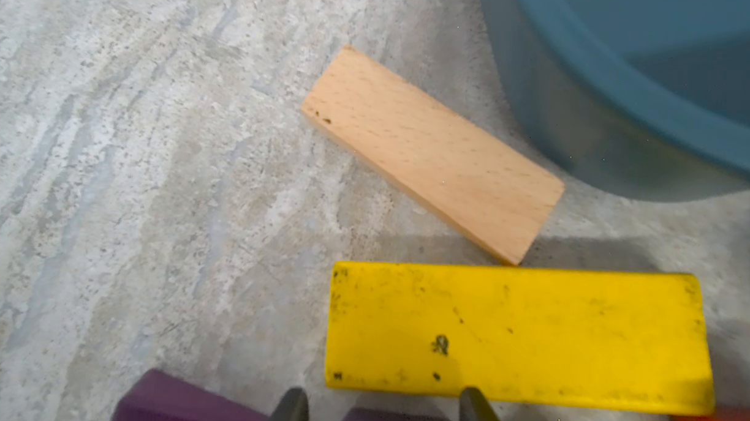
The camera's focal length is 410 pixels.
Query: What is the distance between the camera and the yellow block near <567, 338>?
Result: About 97 millimetres
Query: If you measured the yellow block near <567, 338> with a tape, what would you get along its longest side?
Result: About 88 millimetres
